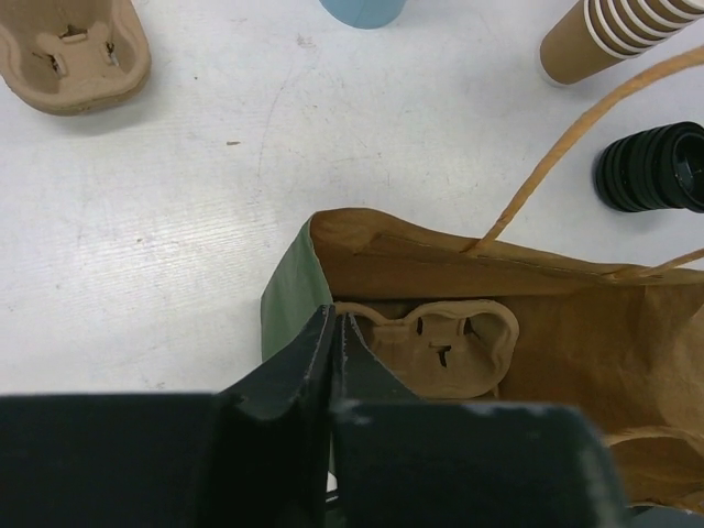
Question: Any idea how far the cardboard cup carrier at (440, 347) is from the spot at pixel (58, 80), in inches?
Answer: 15.8 in or so.

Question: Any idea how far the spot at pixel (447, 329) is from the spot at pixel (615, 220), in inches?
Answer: 11.3 in or so.

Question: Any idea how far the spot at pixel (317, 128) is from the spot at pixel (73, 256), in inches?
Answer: 9.9 in or so.

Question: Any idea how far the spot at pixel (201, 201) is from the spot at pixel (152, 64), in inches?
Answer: 5.3 in or so.

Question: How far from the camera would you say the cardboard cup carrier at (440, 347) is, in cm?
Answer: 40.7 cm or so.

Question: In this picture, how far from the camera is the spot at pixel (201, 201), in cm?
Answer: About 39.9 cm.

